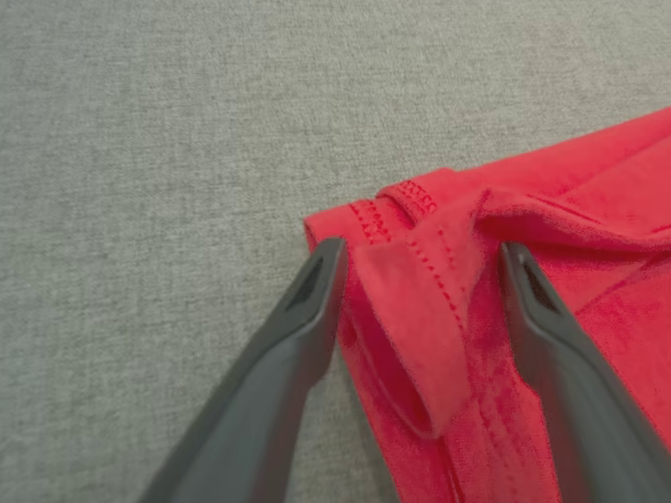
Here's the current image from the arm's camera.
**Depth comparison between the surface at (45, 473) and the surface at (220, 174): which is farther?**
The surface at (220, 174)

**I'm trying to tell which is farther from the camera, the surface at (607, 99) or the surface at (279, 289).**
The surface at (607, 99)

**How far into the scene is the surface at (0, 264), counting from the camera, in centimetres?**
12.1 centimetres

**Give me the depth of the surface at (112, 198). Answer in centimetres.**
13.0 centimetres

